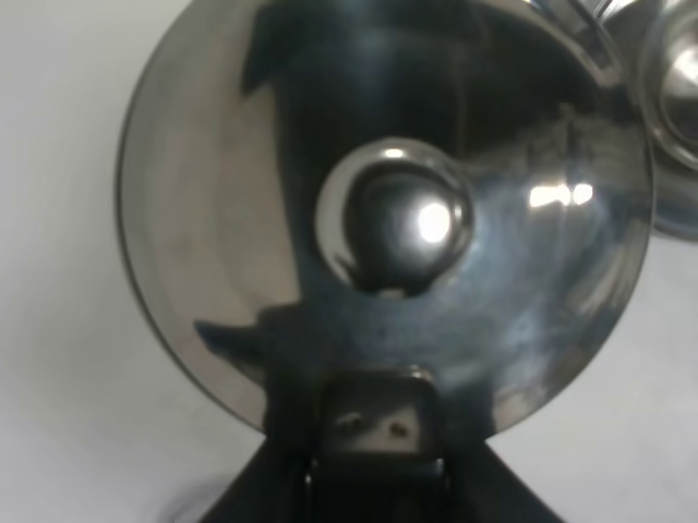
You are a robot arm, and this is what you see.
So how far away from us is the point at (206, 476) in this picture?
Around 29.9 centimetres.
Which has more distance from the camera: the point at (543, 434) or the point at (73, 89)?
The point at (73, 89).
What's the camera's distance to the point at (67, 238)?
Around 32.0 centimetres.
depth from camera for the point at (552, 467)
Around 23.9 centimetres.
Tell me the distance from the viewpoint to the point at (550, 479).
Around 23.9 centimetres.
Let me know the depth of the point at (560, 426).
Around 23.7 centimetres.
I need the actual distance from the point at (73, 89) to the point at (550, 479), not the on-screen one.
Around 26.4 centimetres.
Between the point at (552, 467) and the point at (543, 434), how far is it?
Around 1.2 centimetres.
